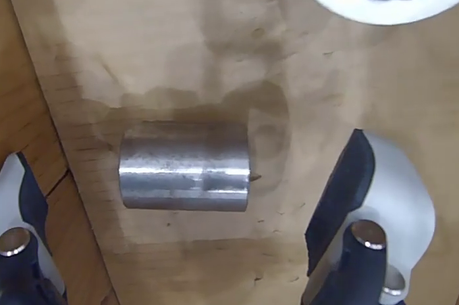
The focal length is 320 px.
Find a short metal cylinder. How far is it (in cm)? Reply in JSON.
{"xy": [182, 175], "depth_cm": 12.4}
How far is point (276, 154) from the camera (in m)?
0.157
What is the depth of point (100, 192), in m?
0.174
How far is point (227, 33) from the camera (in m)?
0.134
